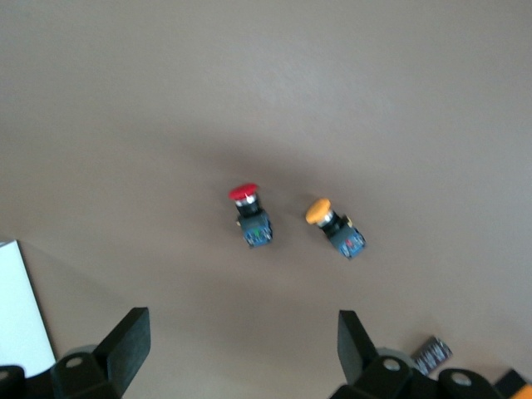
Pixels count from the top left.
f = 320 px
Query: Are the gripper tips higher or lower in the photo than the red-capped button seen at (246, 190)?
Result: lower
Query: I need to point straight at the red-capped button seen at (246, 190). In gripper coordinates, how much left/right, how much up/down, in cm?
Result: left: 1.4 cm, then up: 4.4 cm
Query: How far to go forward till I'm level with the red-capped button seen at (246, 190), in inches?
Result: around 9.8 in
